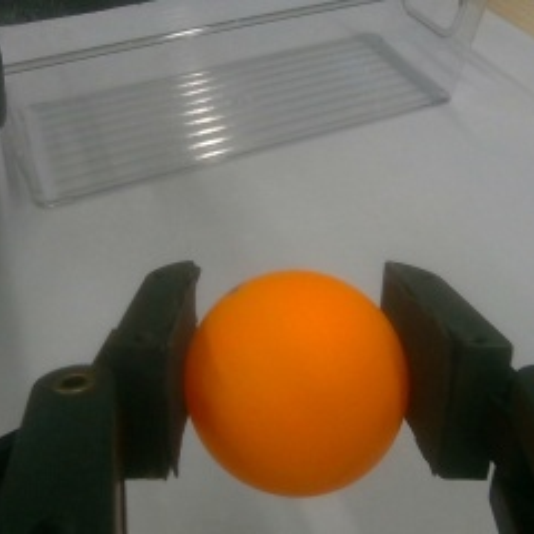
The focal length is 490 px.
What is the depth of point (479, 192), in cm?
25.0
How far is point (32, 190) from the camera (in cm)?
23.8
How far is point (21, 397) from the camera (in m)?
0.18
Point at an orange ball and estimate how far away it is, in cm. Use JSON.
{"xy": [297, 386], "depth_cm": 6.2}
